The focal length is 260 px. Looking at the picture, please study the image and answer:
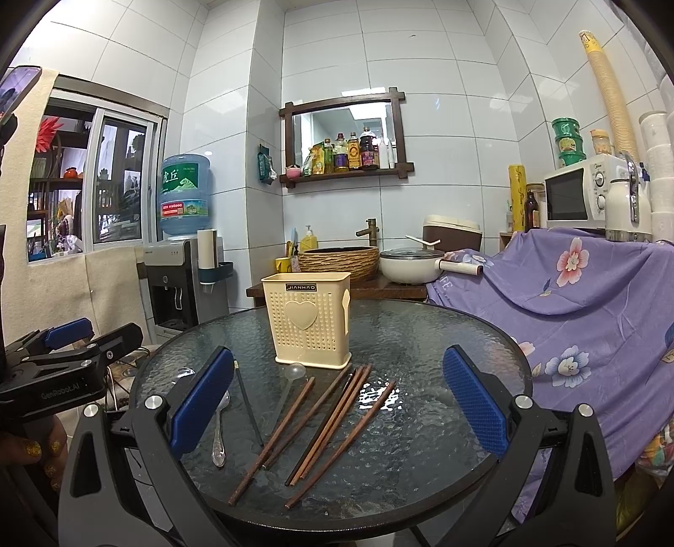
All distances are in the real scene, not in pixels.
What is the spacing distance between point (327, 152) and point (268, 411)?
1348mm

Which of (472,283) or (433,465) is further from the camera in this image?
(472,283)

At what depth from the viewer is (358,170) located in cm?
131.6

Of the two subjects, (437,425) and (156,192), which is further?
(156,192)

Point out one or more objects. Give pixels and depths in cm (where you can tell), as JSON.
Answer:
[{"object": "steel spoon", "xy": [219, 429], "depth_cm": 25.4}, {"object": "clear plastic spoon", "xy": [293, 375]}, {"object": "cream perforated utensil holder", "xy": [310, 318], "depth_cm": 41.3}, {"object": "purple floral cloth", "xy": [590, 303]}, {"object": "round glass table", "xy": [421, 337]}, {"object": "black chopstick", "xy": [248, 404], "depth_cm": 31.5}]

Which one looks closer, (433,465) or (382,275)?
(433,465)

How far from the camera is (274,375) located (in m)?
0.402

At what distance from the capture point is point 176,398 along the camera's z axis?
2.80 inches

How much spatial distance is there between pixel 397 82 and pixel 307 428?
1.715 m

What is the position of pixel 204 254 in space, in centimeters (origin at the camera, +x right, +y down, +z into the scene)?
(-55.9, -7.2, 100.1)

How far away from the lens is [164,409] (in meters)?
0.065

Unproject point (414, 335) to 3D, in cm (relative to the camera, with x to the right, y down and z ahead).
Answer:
(17.0, 13.9, 54.1)

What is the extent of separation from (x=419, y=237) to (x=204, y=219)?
1132 mm

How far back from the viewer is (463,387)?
0.092 meters

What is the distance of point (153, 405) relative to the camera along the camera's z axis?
0.063 m

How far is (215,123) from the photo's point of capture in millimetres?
1134

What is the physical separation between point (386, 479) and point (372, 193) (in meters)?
1.387

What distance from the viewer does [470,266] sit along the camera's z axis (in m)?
0.850
